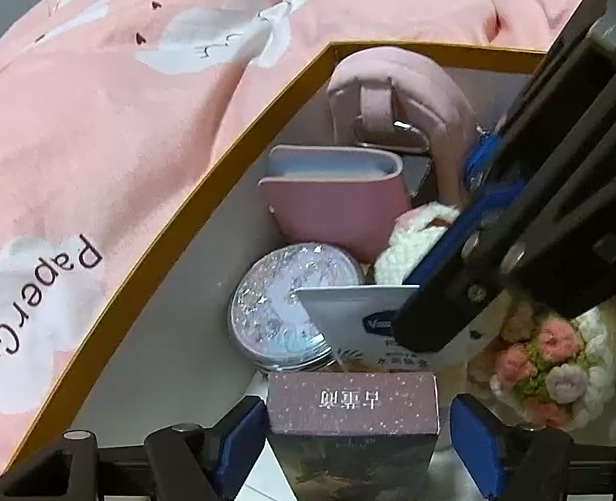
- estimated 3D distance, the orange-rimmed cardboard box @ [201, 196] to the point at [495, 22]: 29.1 cm
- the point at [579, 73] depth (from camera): 11.5 cm
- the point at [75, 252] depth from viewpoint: 32.2 cm
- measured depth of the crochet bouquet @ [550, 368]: 17.3 cm
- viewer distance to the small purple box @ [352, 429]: 13.3 cm
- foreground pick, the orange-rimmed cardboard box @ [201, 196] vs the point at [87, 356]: the point at [87, 356]
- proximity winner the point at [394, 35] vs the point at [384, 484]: the point at [384, 484]
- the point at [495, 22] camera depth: 35.7 cm
